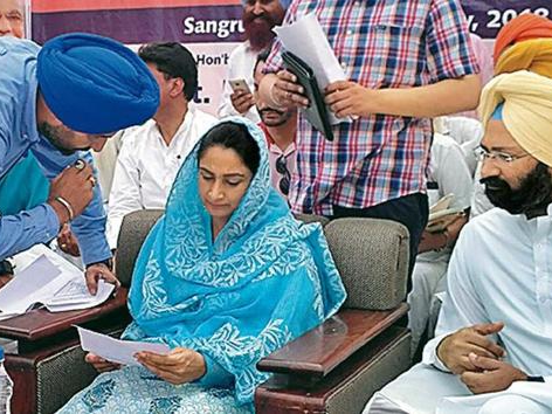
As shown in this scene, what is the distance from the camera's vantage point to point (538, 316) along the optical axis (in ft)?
6.95

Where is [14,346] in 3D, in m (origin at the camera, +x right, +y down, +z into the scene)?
(-0.76, 0.40, 2.52)

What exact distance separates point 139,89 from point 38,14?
316cm

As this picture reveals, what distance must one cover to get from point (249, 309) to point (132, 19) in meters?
2.97

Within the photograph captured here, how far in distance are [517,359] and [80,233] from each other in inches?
51.8

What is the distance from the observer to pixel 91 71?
2.02 metres

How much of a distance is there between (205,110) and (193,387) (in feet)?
8.73

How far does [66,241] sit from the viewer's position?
343 cm

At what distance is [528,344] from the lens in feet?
6.94

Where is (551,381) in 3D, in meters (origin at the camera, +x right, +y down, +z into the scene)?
(0.59, 0.37, 1.89)

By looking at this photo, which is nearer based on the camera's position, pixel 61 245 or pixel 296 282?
pixel 296 282

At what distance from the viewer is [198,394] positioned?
2161mm

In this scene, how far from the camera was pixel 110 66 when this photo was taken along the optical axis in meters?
2.06

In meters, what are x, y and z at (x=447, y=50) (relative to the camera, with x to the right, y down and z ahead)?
(0.48, -0.44, 2.45)

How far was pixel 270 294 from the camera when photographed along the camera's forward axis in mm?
2268

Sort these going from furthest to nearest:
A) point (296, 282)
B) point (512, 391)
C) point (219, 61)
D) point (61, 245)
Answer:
point (219, 61) > point (61, 245) > point (296, 282) > point (512, 391)

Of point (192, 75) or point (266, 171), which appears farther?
point (192, 75)

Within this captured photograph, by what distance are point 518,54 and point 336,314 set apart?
942 mm

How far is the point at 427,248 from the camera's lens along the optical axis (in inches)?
141

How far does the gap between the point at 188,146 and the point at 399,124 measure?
152cm

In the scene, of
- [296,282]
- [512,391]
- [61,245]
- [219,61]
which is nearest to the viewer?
[512,391]

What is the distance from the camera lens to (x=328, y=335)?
7.11 ft

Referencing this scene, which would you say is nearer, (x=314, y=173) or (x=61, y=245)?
(x=314, y=173)
